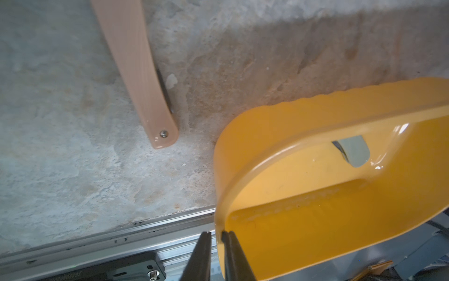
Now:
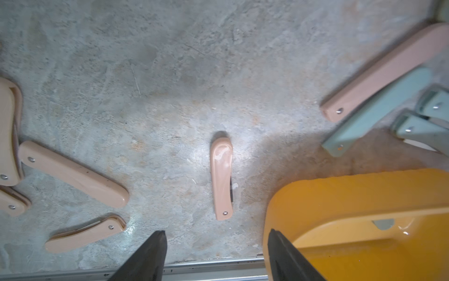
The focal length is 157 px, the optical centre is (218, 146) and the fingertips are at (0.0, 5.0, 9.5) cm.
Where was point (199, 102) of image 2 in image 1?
out of view
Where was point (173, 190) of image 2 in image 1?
[52, 98]
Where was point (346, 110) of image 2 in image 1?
out of view
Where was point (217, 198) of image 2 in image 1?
[137, 102]
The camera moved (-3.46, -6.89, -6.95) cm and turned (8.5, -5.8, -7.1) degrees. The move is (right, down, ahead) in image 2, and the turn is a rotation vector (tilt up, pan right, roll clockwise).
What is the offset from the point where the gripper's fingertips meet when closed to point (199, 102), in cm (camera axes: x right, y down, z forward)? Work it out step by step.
Same point in image 1: out of view, so can't triangulate
Estimated depth ~ 13.8 cm
Right of the camera ~ -1.7 cm
Down from the camera ~ -3.7 cm
From the fingertips = (right, down, depth) - fingertips = (-1.7, -3.7, 13.8) - (0.0, 5.0, 9.5) = (-1.7, -8.7, 4.3) cm
Would closing now pinch that exact spot? no
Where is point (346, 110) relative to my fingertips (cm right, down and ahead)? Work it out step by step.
Same point in image 1: out of view, so can't triangulate
Estimated depth ~ 14.3 cm
Right of the camera ~ 11.7 cm
Down from the camera ~ -3.1 cm
From the fingertips = (right, down, depth) - fingertips = (11.7, -3.1, 14.3) - (0.0, 5.0, 9.5) = (11.7, -8.1, 4.8) cm
Would closing now pinch that exact spot? no
